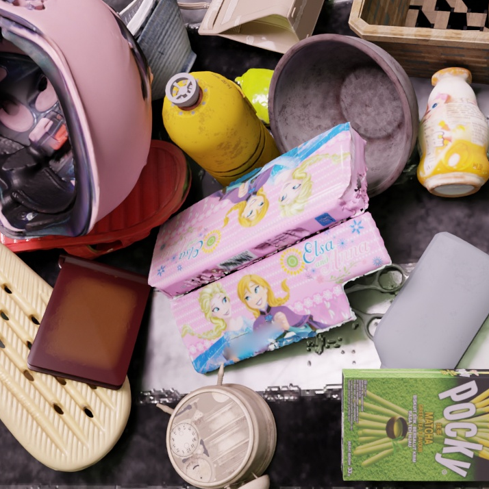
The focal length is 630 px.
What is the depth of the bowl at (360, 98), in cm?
56.0
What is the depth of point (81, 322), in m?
0.581
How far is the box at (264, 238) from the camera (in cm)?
53.6
